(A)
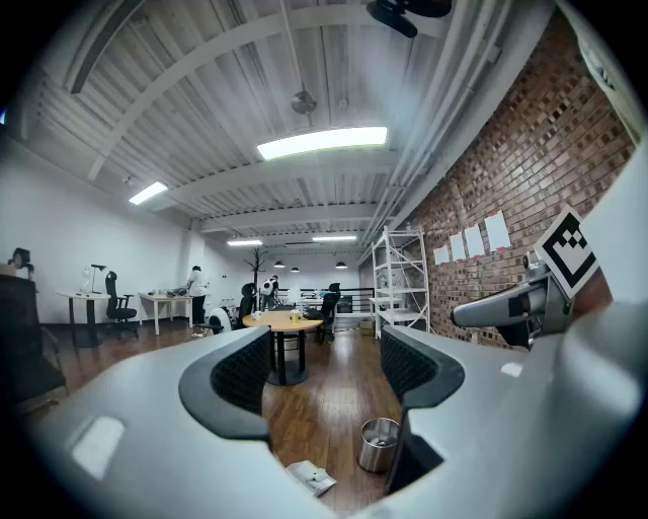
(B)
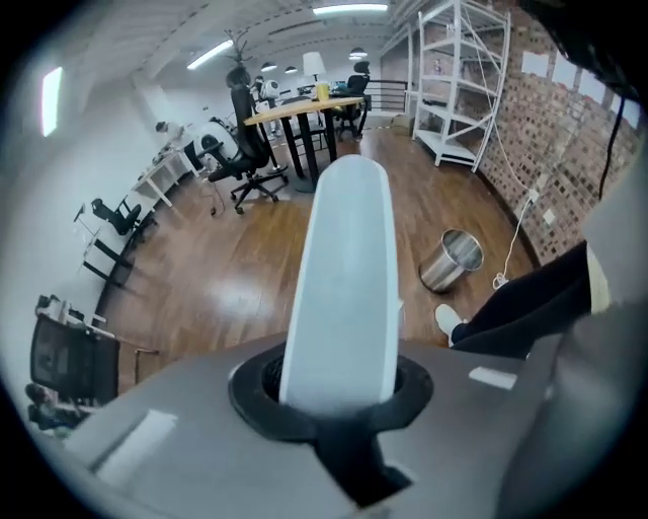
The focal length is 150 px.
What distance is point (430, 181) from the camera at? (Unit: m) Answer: 1.31 m
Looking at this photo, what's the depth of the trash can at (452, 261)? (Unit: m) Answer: 0.56 m
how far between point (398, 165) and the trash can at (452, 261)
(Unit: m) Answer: 1.45 m
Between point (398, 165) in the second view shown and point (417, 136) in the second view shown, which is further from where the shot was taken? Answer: point (417, 136) in the second view shown
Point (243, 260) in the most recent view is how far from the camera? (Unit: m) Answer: 1.06 m
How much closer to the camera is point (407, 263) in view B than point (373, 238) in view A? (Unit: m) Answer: 4.05 m
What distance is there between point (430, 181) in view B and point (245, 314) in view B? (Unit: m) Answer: 1.98 m
